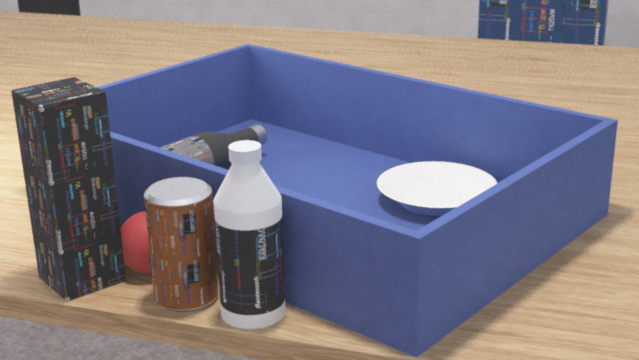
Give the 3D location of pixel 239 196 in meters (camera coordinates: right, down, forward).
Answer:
(-0.073, 0.015, 0.872)

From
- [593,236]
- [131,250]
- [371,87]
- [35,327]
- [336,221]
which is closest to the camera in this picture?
[336,221]

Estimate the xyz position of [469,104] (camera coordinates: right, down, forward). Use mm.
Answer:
(192, -96, 1213)

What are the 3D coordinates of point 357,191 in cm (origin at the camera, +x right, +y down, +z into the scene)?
(4.9, 1.5, 121.5)

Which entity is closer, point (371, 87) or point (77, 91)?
point (77, 91)

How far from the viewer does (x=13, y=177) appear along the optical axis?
4.235 ft

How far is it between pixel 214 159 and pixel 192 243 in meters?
0.328

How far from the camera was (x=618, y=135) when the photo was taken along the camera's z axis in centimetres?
140.0

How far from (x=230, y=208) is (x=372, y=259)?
5.45 inches

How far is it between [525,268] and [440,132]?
306 mm

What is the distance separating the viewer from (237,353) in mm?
924

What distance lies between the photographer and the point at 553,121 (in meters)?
1.141

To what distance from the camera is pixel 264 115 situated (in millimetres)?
1469

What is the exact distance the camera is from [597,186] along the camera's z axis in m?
1.100

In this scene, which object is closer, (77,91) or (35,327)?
(77,91)

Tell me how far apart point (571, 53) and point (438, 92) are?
0.692m

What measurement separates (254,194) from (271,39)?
1146 millimetres

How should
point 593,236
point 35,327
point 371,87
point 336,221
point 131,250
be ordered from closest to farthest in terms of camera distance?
point 336,221, point 131,250, point 593,236, point 371,87, point 35,327

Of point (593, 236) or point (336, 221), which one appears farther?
point (593, 236)

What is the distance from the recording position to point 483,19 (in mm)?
2363

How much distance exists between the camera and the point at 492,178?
1185 mm

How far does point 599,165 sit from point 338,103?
1.352ft

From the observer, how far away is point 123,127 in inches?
51.07
